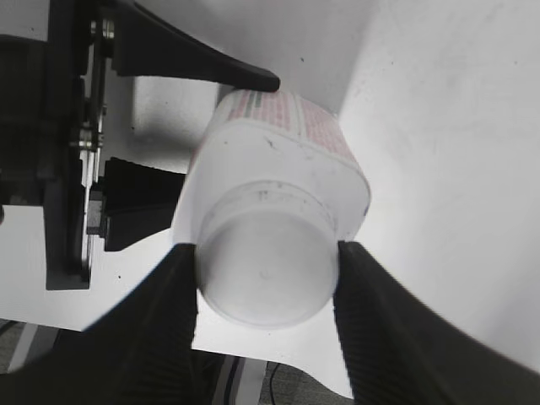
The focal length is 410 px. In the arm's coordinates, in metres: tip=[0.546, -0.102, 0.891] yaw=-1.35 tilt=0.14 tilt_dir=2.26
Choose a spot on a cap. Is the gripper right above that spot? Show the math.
Cap: at (262, 267)
Going straight down, the gripper lands at: (267, 274)
Gap right in the picture ≈ -0.001 m
Gap up in the picture ≈ 0.009 m
Picture right, in the arm's axes = (cos(yaw), sin(yaw)) = (cos(-1.35), sin(-1.35)) = (0.219, -0.976)
Picture up, in the arm's axes = (-sin(yaw), cos(yaw)) = (0.976, 0.219)
Move = gap right × picture right + gap up × picture up = -0.001 × (0.219, -0.976) + 0.009 × (0.976, 0.219) = (0.009, 0.003) m
Goal = tip + move = (0.546, -0.102) + (0.009, 0.003) = (0.555, -0.099) m
Length of the move = √(0.009² + 0.003²) = 0.009 m
Lined up (within 0.02 m)? 0.009 < 0.02, so yes
